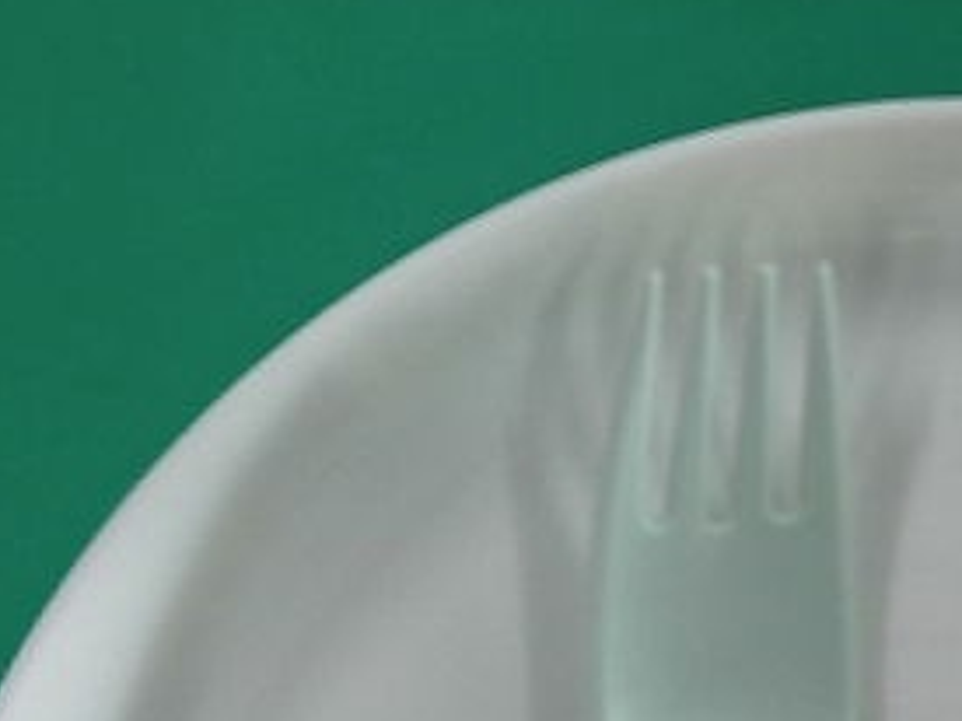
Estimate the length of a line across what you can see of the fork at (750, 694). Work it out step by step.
Physical size ≈ 2.6 cm
Endpoints: (599, 694), (855, 694)
Size in the image = 855 - 599 = 256 px
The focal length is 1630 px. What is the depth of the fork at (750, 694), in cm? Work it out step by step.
Distance from the camera = focal length · physical size / size in the image = 1630 · 2.6 / 256 = 16.6 cm
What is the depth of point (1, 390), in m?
0.174
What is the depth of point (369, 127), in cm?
17.7
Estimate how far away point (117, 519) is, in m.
0.160
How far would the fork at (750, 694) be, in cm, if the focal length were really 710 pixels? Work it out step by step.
Distance from the camera = focal length · physical size / size in the image = 710 · 2.6 / 256 = 7.2 cm
